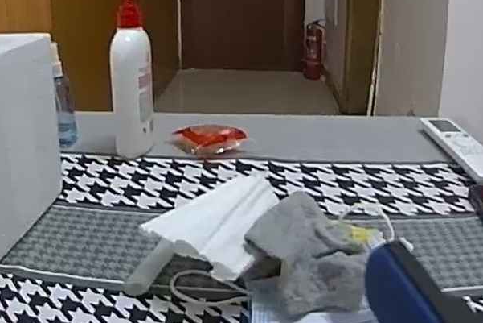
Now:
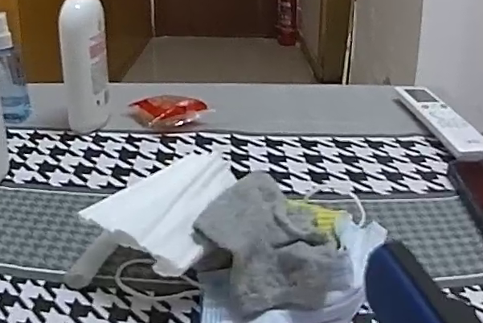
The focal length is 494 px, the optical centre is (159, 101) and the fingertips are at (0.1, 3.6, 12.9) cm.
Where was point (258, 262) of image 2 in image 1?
[301, 270]
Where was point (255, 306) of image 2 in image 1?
[299, 308]
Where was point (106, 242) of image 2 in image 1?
[162, 253]
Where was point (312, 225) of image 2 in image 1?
[349, 237]
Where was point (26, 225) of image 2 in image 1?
[83, 240]
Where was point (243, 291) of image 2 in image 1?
[289, 295]
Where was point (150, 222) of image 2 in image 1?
[206, 234]
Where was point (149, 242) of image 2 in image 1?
[207, 251]
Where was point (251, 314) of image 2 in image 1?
[295, 316]
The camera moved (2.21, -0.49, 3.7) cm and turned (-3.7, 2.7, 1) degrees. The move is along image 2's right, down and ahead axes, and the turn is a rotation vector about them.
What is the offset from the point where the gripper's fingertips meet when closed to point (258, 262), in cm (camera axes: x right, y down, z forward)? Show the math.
Match in image 1: (301, 270)
Lens distortion: too large to triangulate
Depth ≈ 26.7 cm
Right of the camera ≈ 5.6 cm
Down from the camera ≈ 9.2 cm
Offset = (right, down, depth) − fingertips = (5.6, 9.2, 26.7) − (0.1, 3.6, 12.9) = (5.5, 5.6, 13.8) cm
Between the fingers? no
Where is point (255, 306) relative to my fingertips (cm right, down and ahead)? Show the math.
Match in image 1: (299, 308)
Lens distortion: too large to triangulate
Depth ≈ 25.3 cm
Right of the camera ≈ 5.3 cm
Down from the camera ≈ 11.3 cm
Offset = (right, down, depth) − fingertips = (5.3, 11.3, 25.3) − (0.1, 3.6, 12.9) = (5.2, 7.7, 12.4) cm
Between the fingers? no
